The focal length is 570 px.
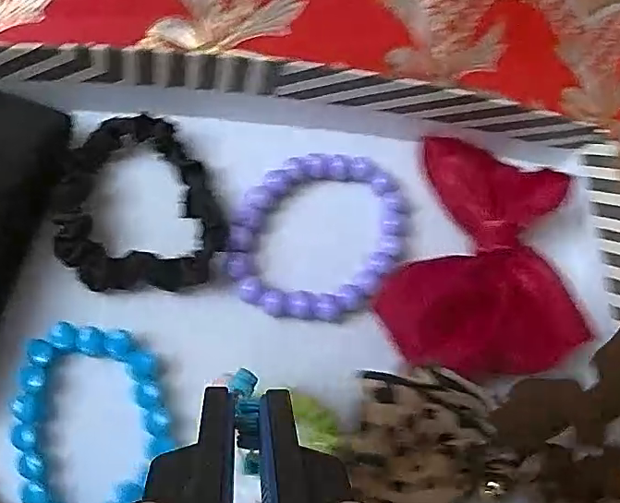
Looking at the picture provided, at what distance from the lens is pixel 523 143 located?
0.23 meters

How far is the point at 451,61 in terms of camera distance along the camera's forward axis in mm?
261

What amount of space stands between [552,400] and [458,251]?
7.5 cm

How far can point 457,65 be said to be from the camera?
0.26 m

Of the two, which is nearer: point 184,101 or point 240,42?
point 184,101

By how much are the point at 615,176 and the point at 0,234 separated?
9.25 inches

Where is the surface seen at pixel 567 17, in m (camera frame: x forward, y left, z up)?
(0.284, -0.151, 0.134)

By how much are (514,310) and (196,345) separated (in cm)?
11.2

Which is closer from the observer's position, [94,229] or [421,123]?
[94,229]

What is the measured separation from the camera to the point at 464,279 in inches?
7.61

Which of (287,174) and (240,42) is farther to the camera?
(240,42)

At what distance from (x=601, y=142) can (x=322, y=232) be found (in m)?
0.13

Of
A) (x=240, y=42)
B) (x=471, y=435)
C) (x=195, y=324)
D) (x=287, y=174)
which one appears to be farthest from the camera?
(x=240, y=42)

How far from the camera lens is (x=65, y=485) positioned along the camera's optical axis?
15.4 centimetres

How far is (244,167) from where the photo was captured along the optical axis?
0.685ft

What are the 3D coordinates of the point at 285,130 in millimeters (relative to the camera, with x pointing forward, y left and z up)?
(218, 9, 47)

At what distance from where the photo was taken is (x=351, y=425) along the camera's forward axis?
18.6cm

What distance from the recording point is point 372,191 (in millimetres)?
220

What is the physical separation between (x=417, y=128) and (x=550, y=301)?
0.281 feet

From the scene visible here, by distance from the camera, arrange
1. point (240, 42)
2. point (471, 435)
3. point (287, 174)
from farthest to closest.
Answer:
point (240, 42) → point (287, 174) → point (471, 435)

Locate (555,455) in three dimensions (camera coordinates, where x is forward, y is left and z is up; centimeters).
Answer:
(16.1, -7.9, -6.3)

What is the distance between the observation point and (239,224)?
7.72 inches

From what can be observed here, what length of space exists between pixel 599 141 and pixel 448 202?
80 mm
